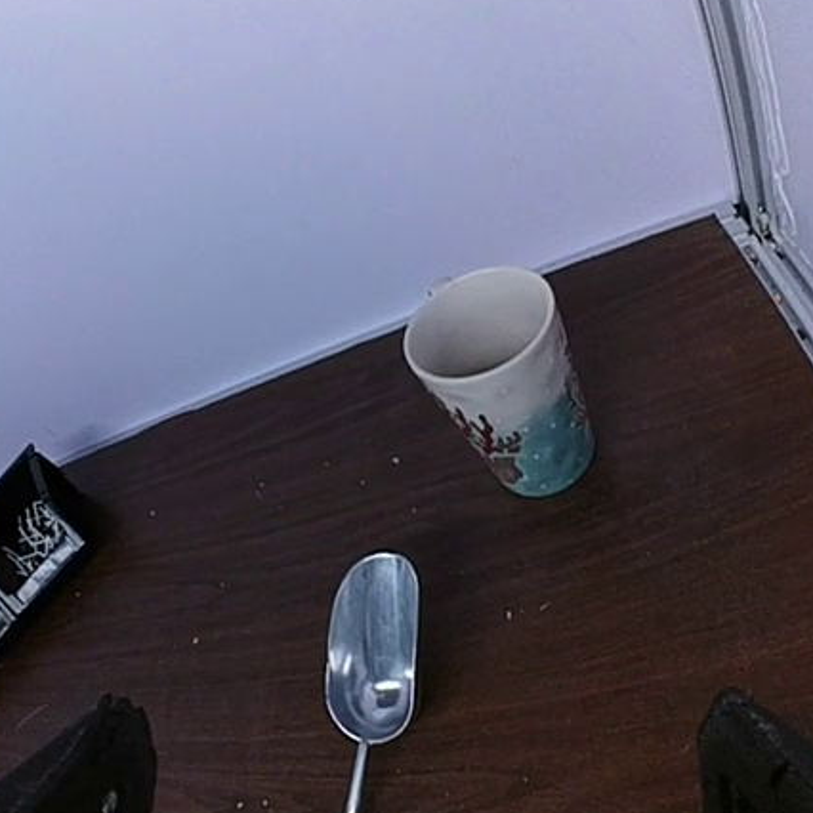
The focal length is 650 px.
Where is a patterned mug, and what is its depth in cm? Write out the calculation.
Location: (485, 342)
Endpoints: (464, 277), (531, 494)
Span in pixels = √((531 − 464)² + (494 − 277)²) = 227 px
Actual span ≈ 15.1 cm
Depth = focal length × actual span ÷ span in pixels = 650 × 15.1 ÷ 227 = 43.2 cm
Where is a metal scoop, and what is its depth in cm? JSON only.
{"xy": [375, 617], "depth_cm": 37.8}
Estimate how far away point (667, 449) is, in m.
0.42
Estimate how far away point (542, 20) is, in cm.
44.3
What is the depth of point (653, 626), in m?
0.34
